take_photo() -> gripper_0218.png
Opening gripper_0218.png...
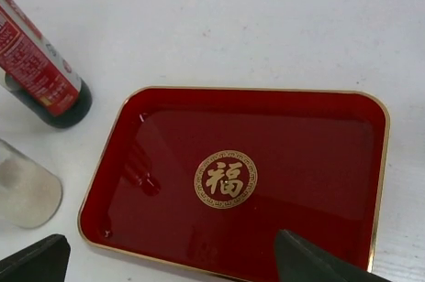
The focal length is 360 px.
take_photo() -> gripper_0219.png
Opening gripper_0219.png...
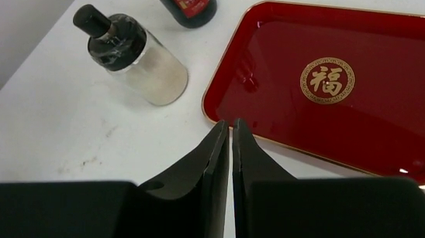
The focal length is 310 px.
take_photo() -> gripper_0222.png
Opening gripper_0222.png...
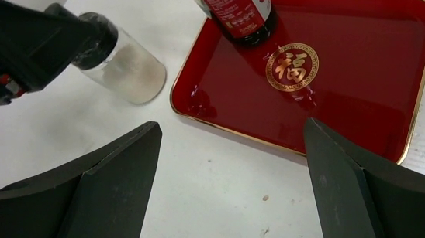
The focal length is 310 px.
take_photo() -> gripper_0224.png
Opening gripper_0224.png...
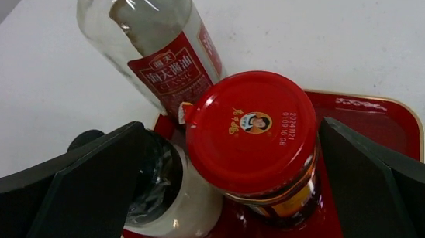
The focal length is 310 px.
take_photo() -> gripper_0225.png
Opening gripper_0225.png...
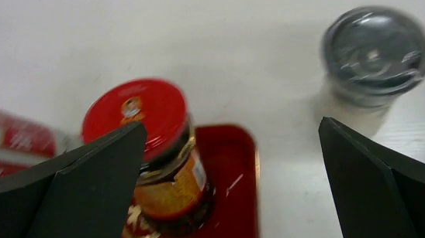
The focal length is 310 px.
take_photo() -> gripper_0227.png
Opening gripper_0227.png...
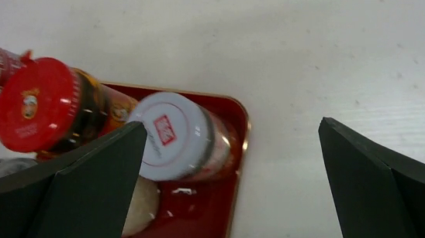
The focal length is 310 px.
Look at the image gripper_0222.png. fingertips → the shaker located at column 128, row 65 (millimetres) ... 224
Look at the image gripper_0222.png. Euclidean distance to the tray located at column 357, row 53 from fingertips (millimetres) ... 185
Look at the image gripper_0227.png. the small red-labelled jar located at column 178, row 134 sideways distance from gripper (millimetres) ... left: 37
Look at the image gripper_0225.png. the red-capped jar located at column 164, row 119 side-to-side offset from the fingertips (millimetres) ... left: 41
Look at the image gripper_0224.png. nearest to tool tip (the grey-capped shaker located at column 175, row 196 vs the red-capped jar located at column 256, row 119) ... red-capped jar
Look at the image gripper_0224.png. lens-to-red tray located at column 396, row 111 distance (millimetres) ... 263
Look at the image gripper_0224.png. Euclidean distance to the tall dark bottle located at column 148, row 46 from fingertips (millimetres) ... 63
